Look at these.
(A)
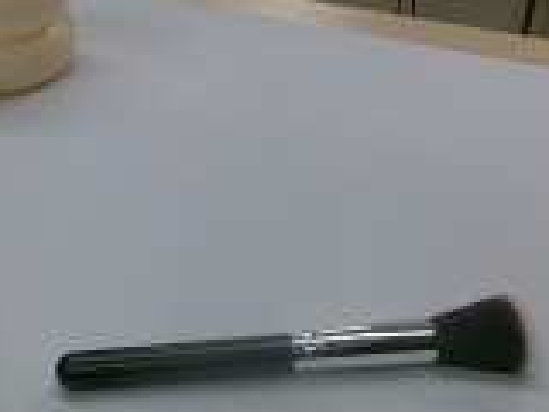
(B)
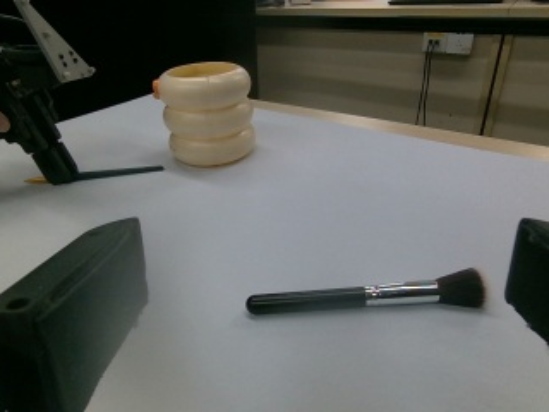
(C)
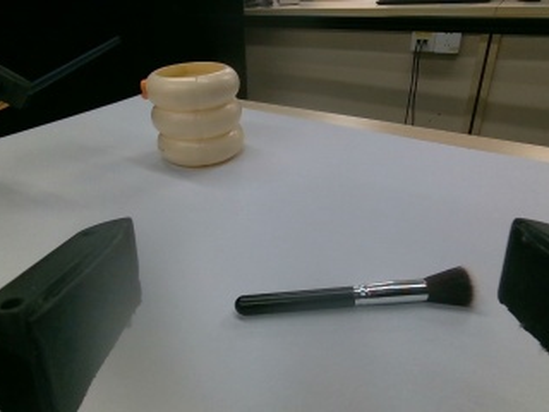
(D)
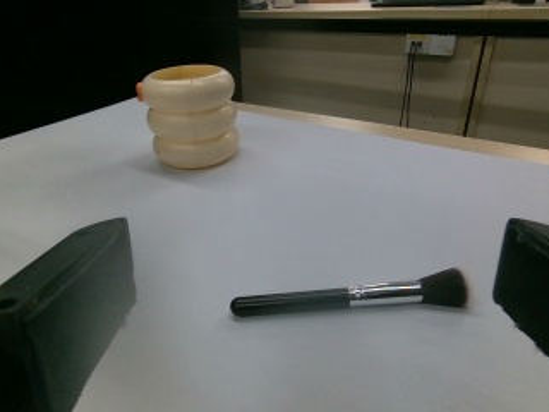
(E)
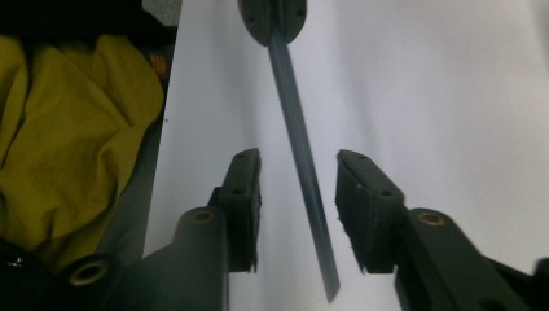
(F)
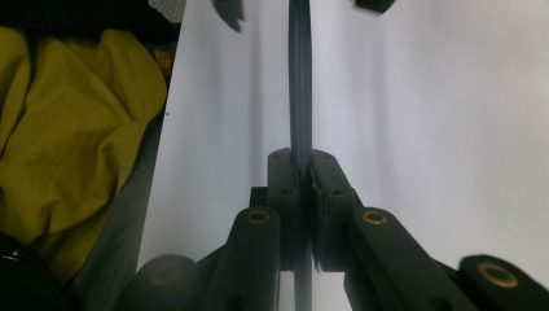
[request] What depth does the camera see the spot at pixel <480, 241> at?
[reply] 6.4 in
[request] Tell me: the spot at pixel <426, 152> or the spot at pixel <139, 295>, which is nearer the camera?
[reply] The spot at pixel <139, 295>
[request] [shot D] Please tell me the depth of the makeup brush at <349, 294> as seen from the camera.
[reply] 9.2 in
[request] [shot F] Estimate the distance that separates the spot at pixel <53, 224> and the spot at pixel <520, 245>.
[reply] 12.8 in
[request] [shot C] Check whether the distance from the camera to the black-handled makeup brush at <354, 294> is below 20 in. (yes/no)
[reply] Yes
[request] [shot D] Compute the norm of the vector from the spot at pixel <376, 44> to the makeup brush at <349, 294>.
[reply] 56.7 in
